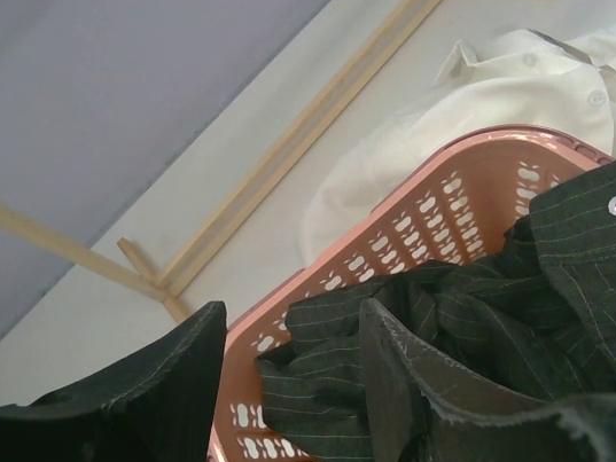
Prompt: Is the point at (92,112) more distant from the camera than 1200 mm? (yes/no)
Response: no

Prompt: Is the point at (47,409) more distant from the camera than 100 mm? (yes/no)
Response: no

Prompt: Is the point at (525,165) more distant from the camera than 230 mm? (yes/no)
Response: yes

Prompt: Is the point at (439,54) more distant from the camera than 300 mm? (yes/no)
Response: yes

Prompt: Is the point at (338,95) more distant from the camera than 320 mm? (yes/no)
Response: yes

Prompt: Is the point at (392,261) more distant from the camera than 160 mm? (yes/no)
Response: yes

